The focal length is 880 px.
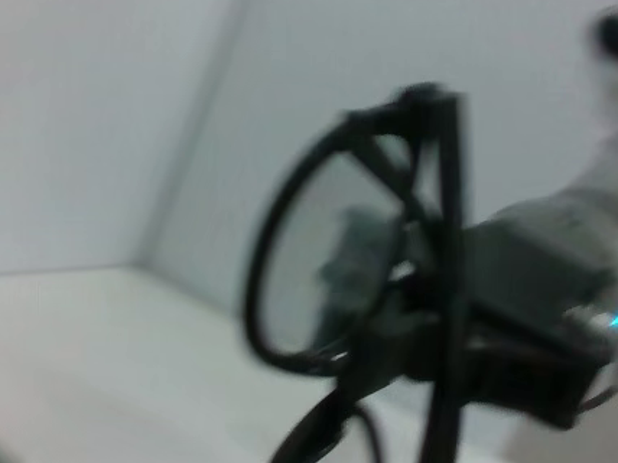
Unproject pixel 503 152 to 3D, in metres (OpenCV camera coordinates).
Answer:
(0.164, -0.067, 0.762)

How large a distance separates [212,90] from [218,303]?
7.97 inches

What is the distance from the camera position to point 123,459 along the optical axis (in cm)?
46.2

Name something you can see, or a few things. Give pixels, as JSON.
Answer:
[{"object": "black glasses", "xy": [364, 355]}]

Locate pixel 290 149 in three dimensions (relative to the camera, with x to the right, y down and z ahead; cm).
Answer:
(-1.7, -7.6, 81.2)

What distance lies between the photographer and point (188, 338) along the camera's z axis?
2.338ft

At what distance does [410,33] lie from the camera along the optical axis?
780 mm

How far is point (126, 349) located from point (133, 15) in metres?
0.248

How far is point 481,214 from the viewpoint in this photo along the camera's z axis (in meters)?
0.769

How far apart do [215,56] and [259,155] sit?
9.8cm

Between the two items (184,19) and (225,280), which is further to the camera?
(225,280)

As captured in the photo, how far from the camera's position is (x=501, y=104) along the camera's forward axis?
0.761m

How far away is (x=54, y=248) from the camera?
27.22 inches

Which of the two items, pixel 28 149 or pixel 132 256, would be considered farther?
pixel 132 256

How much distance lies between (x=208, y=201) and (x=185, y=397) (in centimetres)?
28.8

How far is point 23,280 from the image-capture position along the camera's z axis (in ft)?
2.143

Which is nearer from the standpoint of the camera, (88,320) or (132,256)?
(88,320)

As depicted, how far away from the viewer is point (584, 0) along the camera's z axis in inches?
29.21
